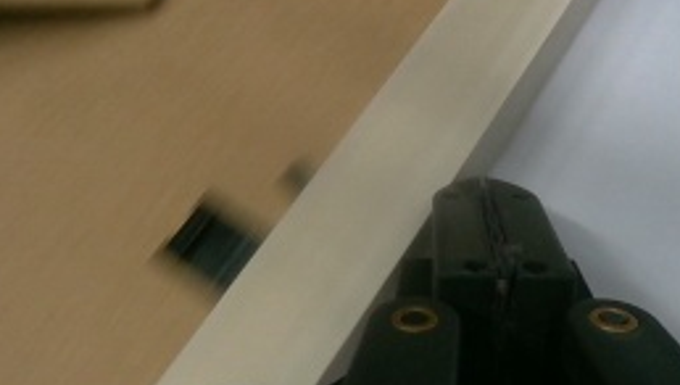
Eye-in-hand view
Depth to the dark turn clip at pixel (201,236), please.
roughly 111mm
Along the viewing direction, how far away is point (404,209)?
roughly 100mm
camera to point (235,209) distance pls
roughly 112mm
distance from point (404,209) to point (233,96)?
roughly 47mm
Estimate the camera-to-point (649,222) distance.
roughly 106mm
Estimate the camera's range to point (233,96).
roughly 124mm
